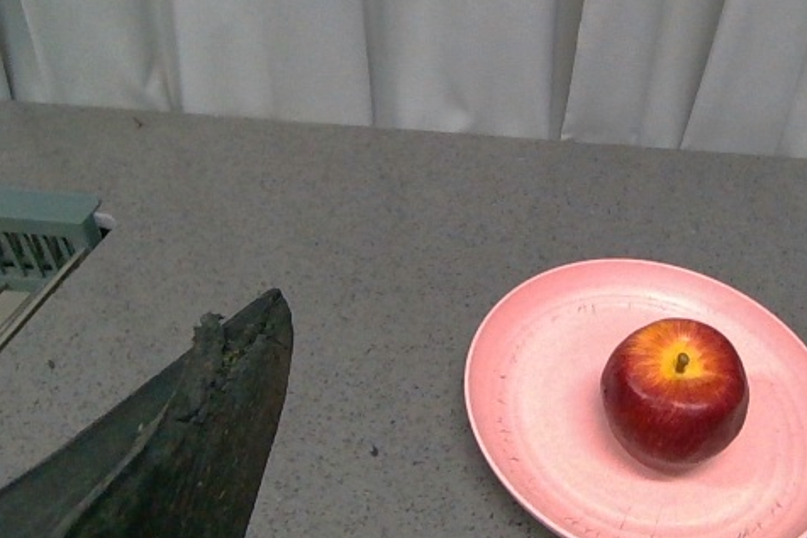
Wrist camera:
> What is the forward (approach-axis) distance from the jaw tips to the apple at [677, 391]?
6.8 in
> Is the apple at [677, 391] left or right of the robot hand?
Right
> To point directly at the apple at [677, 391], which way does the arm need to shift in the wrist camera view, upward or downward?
Down
